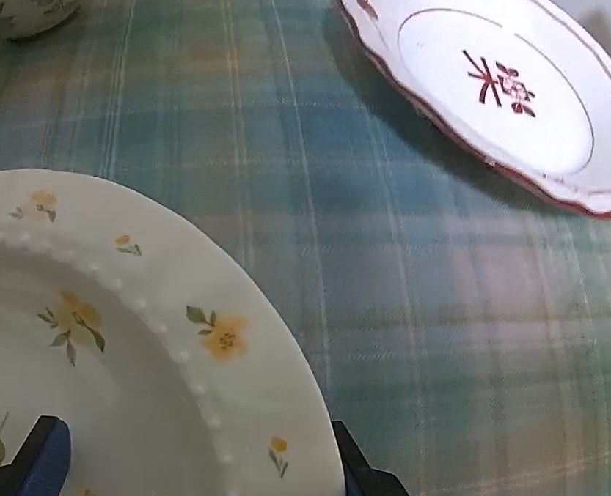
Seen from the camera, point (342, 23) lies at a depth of 21.5 cm.
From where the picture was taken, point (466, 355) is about 14.7 cm away.
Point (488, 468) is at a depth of 13.2 cm.
